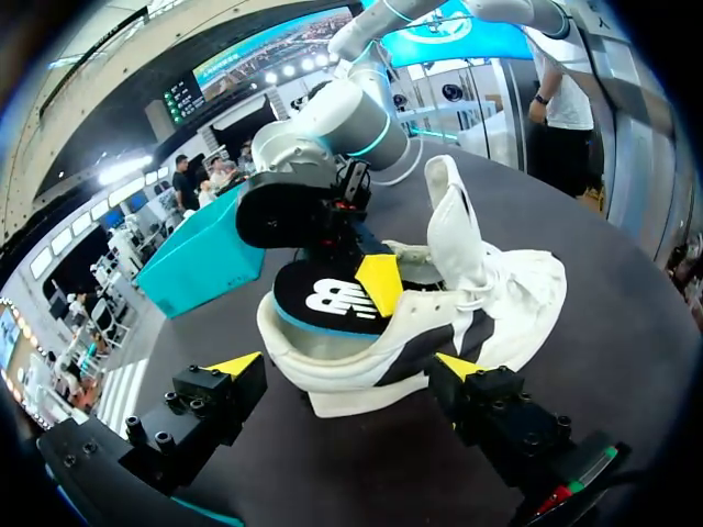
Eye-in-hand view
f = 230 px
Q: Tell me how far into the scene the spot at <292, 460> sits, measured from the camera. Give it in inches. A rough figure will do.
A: ~6 in.
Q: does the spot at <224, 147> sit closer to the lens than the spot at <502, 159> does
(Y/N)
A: N.
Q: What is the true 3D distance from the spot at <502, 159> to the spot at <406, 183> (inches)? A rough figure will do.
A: ~67 in.
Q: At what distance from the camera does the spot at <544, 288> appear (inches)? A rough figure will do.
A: ~6 in.
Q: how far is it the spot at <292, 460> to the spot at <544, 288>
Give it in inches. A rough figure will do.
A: ~11 in.
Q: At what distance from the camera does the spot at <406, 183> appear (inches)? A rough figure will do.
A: ~21 in.
